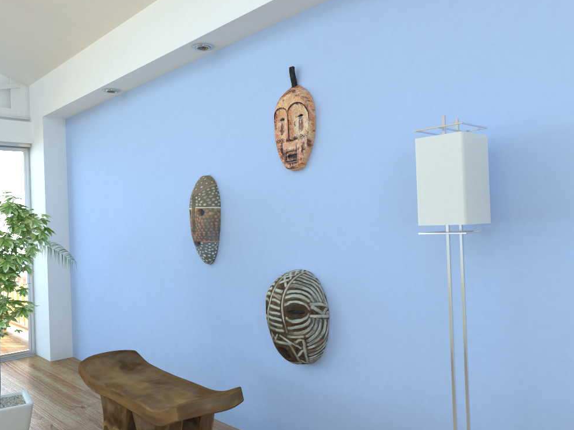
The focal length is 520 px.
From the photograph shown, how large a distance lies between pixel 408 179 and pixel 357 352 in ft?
2.65

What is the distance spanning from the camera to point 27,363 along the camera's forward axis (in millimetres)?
4561

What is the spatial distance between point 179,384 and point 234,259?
0.80m

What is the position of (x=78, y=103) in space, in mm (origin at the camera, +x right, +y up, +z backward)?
(-1703, 907, -4212)

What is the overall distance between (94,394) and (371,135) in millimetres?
2772

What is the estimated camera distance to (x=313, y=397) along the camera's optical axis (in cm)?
251

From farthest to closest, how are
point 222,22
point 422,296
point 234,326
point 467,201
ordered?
point 234,326, point 222,22, point 422,296, point 467,201

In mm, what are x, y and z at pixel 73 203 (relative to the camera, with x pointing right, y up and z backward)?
(-1933, 105, -4674)

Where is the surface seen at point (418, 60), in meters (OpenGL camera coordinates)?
(0.52, 0.61, -2.05)

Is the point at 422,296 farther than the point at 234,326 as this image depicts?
No

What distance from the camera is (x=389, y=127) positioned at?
2162 millimetres

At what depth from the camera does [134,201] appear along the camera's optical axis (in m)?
3.82

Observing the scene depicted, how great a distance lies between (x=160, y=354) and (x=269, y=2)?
242 centimetres

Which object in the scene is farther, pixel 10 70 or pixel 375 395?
pixel 10 70

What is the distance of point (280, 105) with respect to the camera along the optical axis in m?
2.56

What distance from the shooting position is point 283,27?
2.62 m

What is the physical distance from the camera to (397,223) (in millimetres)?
2139

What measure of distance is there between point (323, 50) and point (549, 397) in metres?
1.70

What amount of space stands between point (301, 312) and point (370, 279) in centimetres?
47

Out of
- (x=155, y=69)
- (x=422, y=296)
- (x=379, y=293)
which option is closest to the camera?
(x=422, y=296)

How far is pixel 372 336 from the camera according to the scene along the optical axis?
2245 mm

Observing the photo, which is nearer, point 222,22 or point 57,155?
point 222,22

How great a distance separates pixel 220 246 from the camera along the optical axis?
3.05m
